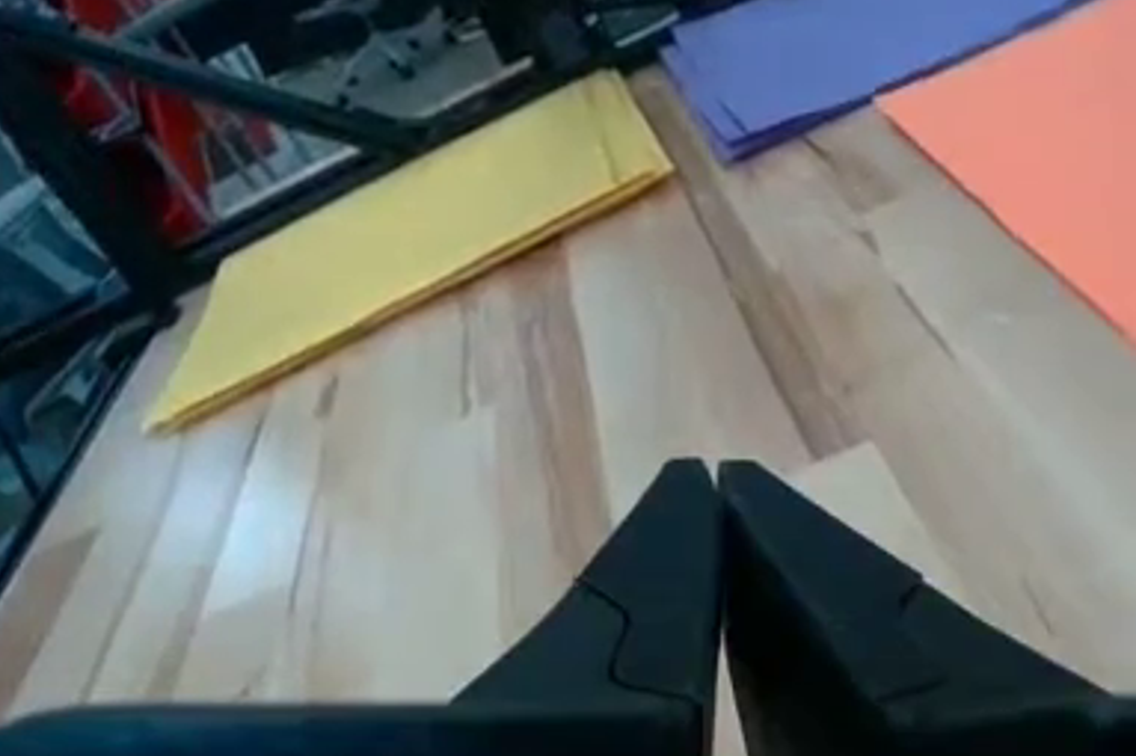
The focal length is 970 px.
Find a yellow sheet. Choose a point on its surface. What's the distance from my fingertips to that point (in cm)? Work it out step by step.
Where the fingertips would meet: pixel (734, 508), depth ≈ 10.9 cm
Yellow sheet: pixel (562, 158), depth ≈ 59.3 cm
Ahead = object depth - fingertip depth = 59.3 - 10.9 = 48.4 cm
Right of the fingertips ≈ -5.9 cm
Down from the fingertips ≈ -13.2 cm
Straight-line distance = sqrt(ahead^2 + right^2 + down^2) = sqrt(48.4^2 + (-5.9)^2 + (-13.2)^2) = 50.5 cm
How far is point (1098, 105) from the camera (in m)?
0.41
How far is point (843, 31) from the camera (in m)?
0.59
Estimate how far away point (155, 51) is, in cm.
66.3
